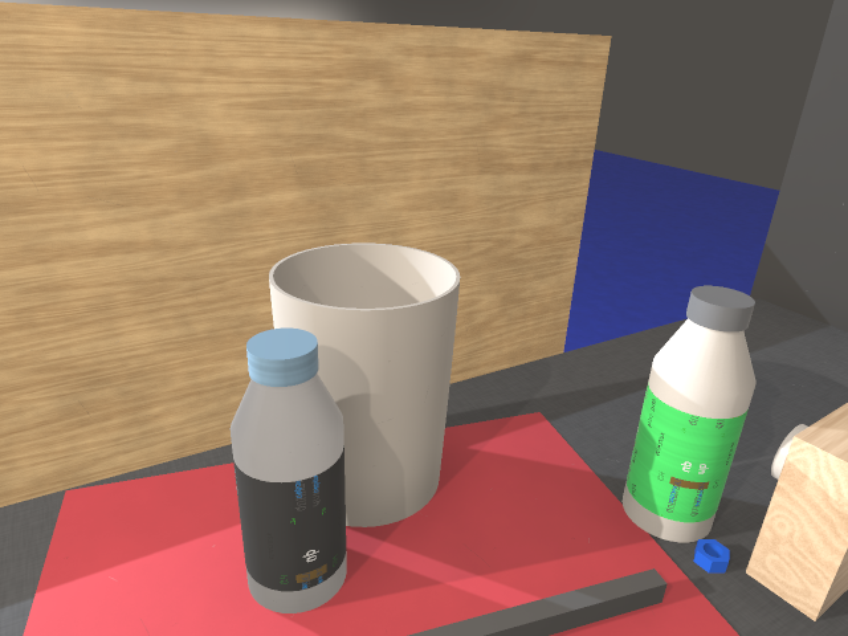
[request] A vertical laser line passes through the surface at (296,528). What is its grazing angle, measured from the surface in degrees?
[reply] 0 deg
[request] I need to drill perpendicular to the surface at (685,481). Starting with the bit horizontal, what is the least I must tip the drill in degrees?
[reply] 0 deg
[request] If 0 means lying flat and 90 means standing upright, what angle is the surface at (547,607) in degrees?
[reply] 0 deg
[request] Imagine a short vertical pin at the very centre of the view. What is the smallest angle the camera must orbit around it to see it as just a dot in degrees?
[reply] 65 deg
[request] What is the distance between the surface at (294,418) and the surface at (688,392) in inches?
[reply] 8 inches
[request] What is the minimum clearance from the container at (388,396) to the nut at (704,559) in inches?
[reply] 6 inches
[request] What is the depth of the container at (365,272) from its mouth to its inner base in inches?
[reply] 5 inches
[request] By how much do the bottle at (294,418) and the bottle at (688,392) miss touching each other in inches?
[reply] 7 inches
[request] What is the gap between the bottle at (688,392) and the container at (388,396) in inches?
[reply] 4 inches
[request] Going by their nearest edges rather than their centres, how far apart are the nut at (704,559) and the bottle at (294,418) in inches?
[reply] 7 inches
